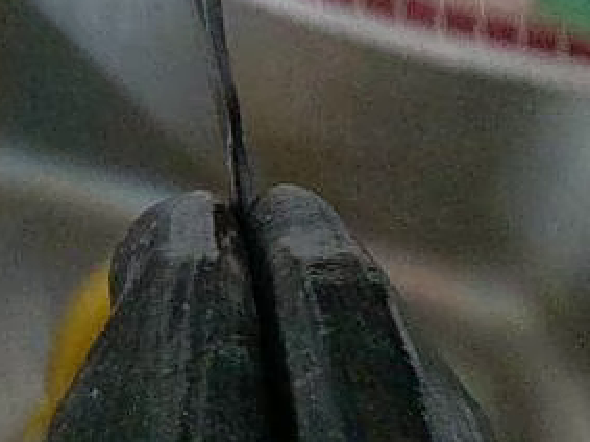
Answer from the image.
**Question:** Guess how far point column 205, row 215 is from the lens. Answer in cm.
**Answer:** ~8.6 centimetres.

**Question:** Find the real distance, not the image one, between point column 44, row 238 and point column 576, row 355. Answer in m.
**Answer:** ~0.263 metres.

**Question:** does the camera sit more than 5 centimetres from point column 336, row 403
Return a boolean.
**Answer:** True

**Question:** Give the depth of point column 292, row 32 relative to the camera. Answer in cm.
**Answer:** ~38.7 centimetres.

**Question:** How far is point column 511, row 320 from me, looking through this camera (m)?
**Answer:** ~0.444 metres.

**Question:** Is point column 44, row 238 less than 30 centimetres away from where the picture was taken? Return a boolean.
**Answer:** False

